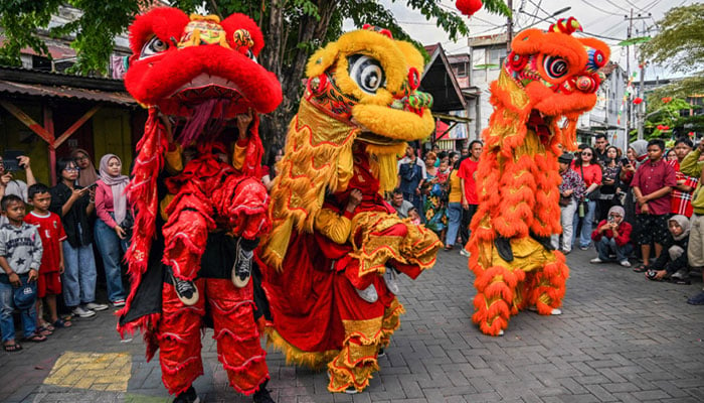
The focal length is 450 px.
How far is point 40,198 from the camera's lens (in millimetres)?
4418

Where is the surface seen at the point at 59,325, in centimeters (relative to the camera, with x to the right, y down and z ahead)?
(-298, 127, 461)

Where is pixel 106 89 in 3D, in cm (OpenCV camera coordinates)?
(-398, -181, 732)

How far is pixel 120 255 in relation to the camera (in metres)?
5.43

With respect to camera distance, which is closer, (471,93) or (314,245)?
(314,245)

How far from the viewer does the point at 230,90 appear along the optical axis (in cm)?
251

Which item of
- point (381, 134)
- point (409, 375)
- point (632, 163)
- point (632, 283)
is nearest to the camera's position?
point (381, 134)

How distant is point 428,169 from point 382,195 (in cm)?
600

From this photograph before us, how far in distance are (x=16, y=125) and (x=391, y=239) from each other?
7.33 metres

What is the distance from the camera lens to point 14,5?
6.30 metres

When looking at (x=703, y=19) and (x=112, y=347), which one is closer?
(x=112, y=347)

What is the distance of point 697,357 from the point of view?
3.62 m

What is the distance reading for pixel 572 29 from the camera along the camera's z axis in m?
4.09

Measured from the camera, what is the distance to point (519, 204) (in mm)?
4031

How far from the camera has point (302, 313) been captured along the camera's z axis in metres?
3.24

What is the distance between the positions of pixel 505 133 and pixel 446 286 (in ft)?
8.19

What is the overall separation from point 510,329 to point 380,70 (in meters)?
2.75

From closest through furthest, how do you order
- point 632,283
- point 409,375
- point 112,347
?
point 409,375
point 112,347
point 632,283

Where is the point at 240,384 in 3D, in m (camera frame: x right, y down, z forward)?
(-0.66, 1.09, 2.71)

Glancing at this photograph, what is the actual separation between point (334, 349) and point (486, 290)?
1537mm

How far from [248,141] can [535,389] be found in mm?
2552

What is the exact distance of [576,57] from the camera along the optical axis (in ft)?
12.7

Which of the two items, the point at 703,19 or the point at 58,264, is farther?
the point at 703,19
